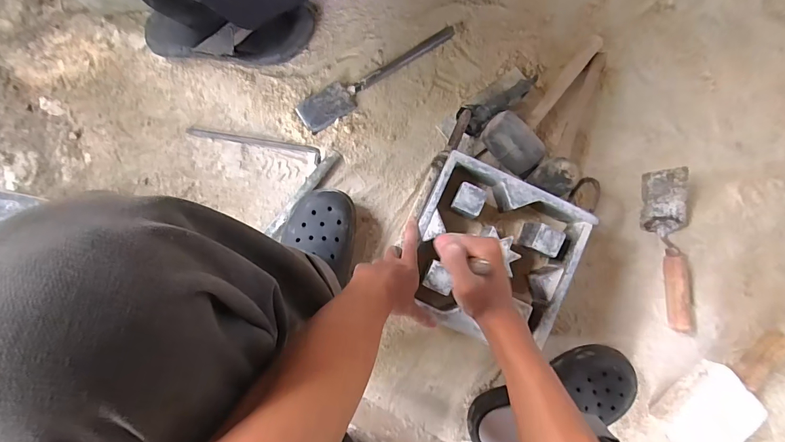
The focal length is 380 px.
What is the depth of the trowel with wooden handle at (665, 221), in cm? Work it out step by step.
Opposite edges: (666, 168), (672, 330)
Physical span: about 26.9 cm
Apparent span = sqrt((672 - 666)^2 + (330 - 168)^2) = 162 px
Distance = focal length * physical span / apparent span = 380 * 26.9 / 162 = 63.1 cm
